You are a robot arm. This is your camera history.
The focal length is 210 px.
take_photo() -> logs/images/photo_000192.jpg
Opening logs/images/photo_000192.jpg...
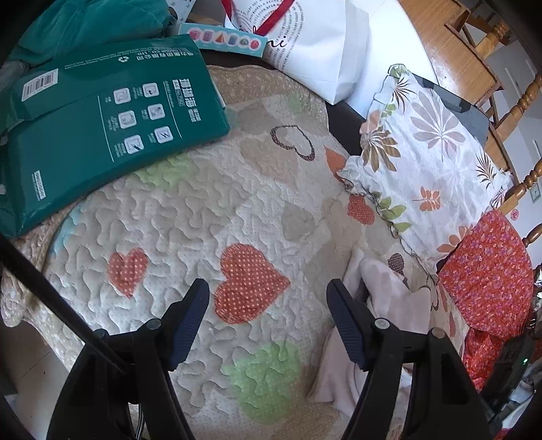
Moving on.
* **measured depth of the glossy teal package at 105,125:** 15.7 cm.
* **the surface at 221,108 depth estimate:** 27.1 cm.
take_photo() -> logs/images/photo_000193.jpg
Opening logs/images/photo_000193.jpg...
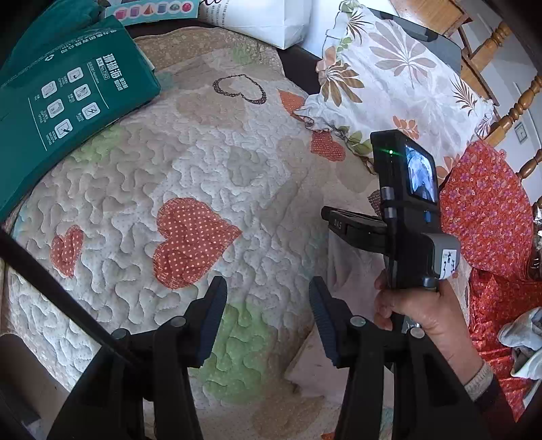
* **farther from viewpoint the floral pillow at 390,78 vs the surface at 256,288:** The floral pillow at 390,78.
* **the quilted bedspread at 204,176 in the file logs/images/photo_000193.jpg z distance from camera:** 22.8 cm.
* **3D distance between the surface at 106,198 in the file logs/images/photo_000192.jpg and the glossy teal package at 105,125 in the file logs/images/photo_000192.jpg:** 8.2 cm.
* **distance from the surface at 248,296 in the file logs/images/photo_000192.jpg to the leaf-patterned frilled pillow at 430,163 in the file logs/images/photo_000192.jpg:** 50.8 cm.
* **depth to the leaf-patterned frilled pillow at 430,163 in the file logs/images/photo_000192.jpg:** 37.9 cm.
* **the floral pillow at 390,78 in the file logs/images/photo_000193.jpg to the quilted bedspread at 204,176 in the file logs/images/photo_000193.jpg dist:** 44.8 cm.
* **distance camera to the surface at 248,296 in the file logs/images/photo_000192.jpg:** 21.7 cm.
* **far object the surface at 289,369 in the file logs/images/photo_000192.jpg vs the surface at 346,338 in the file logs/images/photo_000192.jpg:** The surface at 289,369 in the file logs/images/photo_000192.jpg.
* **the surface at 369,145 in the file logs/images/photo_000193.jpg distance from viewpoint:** 39.2 cm.
